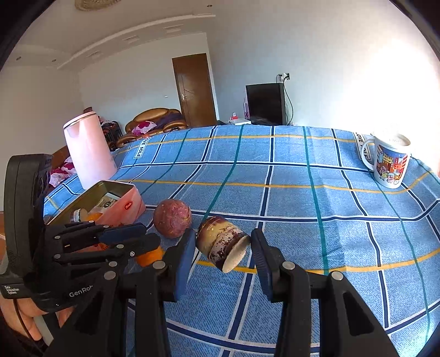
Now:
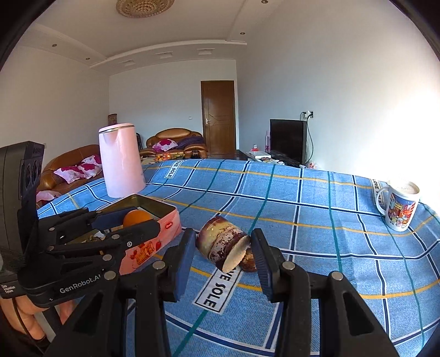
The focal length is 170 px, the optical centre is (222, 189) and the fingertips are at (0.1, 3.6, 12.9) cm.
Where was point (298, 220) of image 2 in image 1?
[270, 181]
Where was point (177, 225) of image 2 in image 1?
[138, 203]
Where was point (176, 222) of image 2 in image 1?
[137, 201]
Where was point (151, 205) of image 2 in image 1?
[121, 190]
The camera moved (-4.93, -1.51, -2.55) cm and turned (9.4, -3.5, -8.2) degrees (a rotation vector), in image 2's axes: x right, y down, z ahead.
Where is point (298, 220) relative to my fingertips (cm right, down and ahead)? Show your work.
Match in image 1: (270, 181)
Lens distortion: too large to triangulate
Depth: about 30.5 cm
Right of the camera: about 15.0 cm
Down from the camera: about 6.1 cm
Offset = (right, down, depth) - fingertips = (15.0, 6.1, 30.5) - (0.1, 3.6, 12.9) = (14.9, 2.5, 17.6) cm
Is that point where the fingertips would close? no
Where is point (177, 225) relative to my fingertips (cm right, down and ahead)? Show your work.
Match in image 1: (138, 203)
Lens distortion: too large to triangulate
Depth: about 28.3 cm
Right of the camera: about -7.8 cm
Down from the camera: about 6.2 cm
Offset = (right, down, depth) - fingertips = (-7.8, 6.2, 28.3) - (0.1, 3.6, 12.9) = (-7.9, 2.6, 15.4) cm
Is that point where the fingertips would close? no
